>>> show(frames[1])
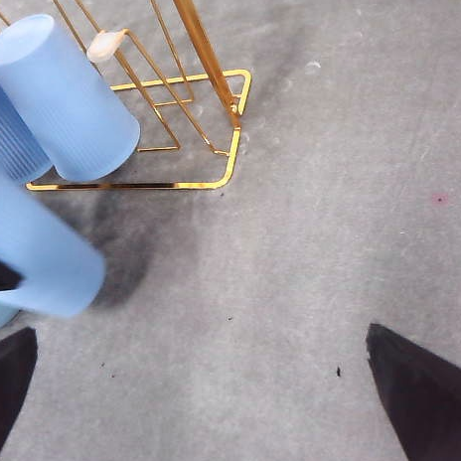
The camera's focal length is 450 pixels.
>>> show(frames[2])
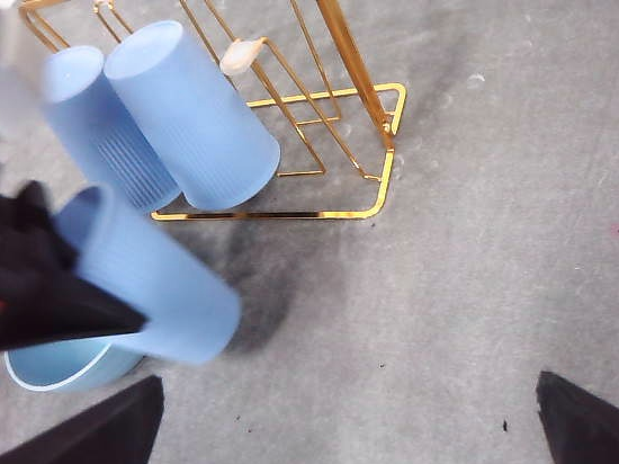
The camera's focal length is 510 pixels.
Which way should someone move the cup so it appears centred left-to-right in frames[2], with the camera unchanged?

Right.

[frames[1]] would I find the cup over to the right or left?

Left.

